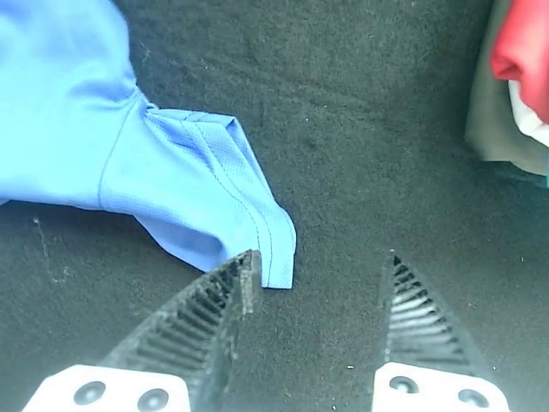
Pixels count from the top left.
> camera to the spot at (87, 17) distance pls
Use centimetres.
Approximately 17.9cm.
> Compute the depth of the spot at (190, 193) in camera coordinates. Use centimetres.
Approximately 18.8cm.
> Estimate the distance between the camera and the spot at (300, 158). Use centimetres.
Approximately 20.9cm.
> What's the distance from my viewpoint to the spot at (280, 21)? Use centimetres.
Approximately 20.6cm.
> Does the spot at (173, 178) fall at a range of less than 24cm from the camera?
Yes.
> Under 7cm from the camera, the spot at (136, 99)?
No.
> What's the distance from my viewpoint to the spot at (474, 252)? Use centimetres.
Approximately 21.6cm.
